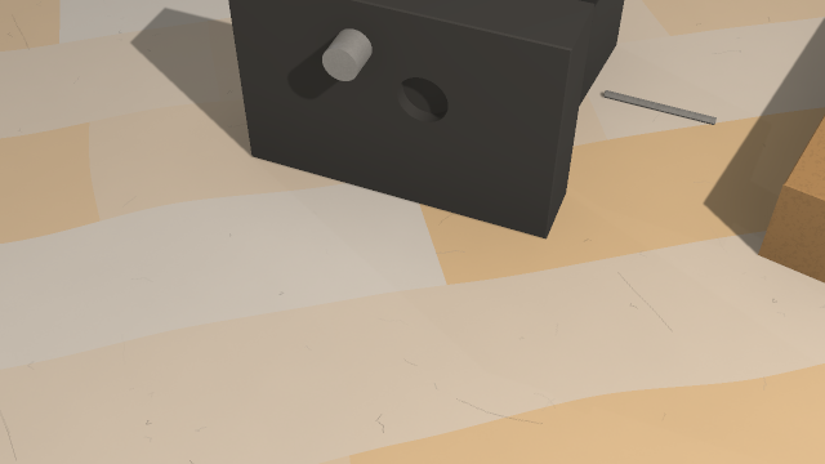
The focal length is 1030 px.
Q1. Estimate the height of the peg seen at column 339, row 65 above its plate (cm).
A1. 1.2 cm

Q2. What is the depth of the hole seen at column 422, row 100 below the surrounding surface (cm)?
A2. 0.5 cm

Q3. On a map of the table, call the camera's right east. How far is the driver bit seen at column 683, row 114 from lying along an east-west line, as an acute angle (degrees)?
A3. 23°

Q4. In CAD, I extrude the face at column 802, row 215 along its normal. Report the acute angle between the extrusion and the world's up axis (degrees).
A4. 90°

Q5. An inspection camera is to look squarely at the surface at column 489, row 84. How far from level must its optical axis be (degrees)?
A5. 0°

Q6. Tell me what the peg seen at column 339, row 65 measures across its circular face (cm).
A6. 1.3 cm

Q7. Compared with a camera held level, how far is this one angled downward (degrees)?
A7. 46°

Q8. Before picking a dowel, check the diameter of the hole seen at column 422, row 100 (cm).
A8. 1.8 cm

